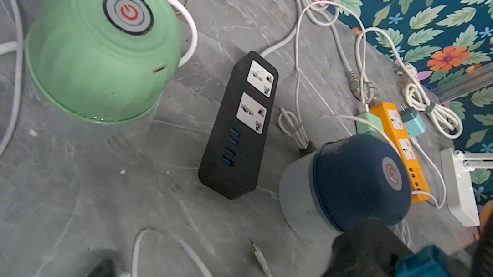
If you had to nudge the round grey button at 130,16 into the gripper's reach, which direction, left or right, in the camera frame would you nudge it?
right

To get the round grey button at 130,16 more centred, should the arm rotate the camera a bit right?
no

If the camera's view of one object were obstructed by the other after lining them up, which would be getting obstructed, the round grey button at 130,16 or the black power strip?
the black power strip

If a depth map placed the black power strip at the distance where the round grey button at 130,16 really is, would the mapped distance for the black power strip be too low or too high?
too low

